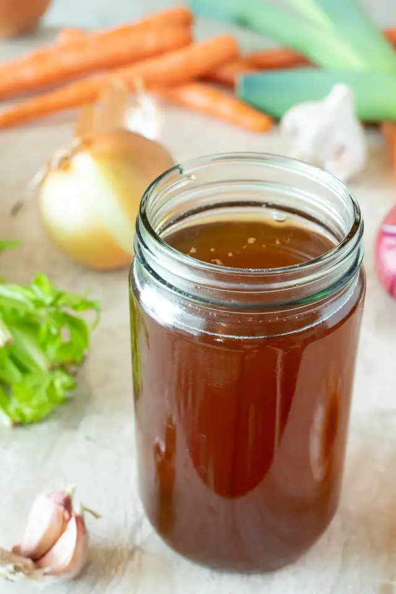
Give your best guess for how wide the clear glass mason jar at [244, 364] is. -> Around 77 mm, I'd say.
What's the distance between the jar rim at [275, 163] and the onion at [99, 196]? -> Around 137 mm, point to point.
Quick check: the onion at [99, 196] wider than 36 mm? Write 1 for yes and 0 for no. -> 1
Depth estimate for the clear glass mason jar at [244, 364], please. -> I'd say 351 mm.
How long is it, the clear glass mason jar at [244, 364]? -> around 145 mm
